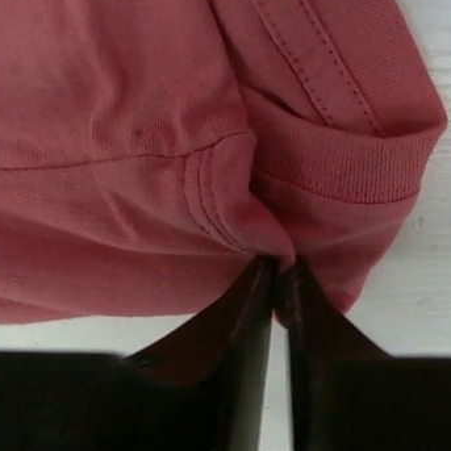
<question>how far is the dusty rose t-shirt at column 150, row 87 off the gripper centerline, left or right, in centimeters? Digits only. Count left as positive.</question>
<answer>3.0</answer>
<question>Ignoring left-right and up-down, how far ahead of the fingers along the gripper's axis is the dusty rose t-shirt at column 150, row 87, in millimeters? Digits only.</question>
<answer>18</answer>
